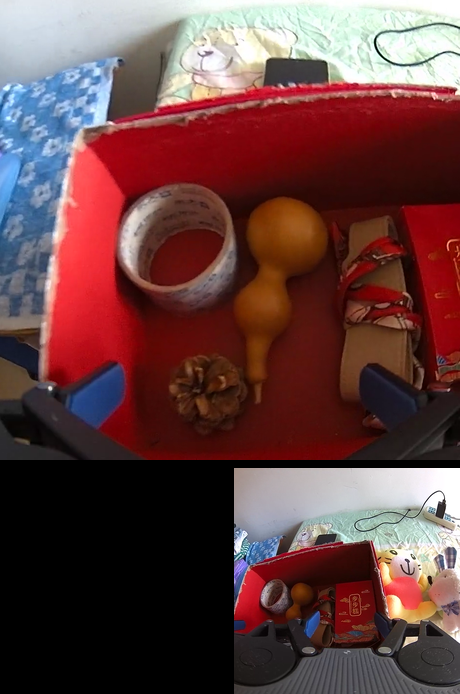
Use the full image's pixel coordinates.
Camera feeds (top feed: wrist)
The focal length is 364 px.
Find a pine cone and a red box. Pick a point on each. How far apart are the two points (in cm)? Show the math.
Pine cone: at (209, 392), depth ~ 20.9 cm
Red box: at (332, 147), depth ~ 21.7 cm
Offset across the image ~ 17.0 cm
Depth offset = 21.7 - 20.9 = 0.8 cm
Distance = sqrt(offset across the image**2 + depth offset**2) = sqrt(17.0**2 + 0.8**2) = 17.0 cm
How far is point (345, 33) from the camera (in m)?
0.394
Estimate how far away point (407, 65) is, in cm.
35.9
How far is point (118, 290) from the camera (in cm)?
22.6
